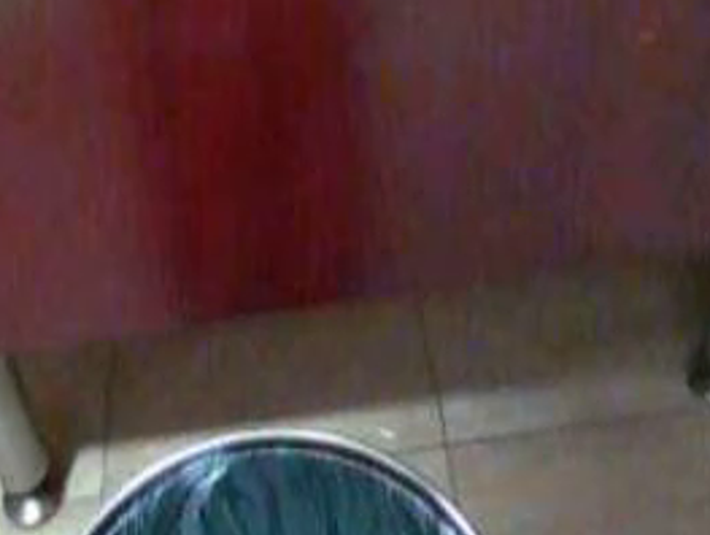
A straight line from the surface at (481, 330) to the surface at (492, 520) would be 16 centimetres long.
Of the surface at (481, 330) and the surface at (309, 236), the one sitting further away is the surface at (481, 330).
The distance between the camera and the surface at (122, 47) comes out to 49 centimetres.
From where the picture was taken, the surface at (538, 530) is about 73 centimetres away.
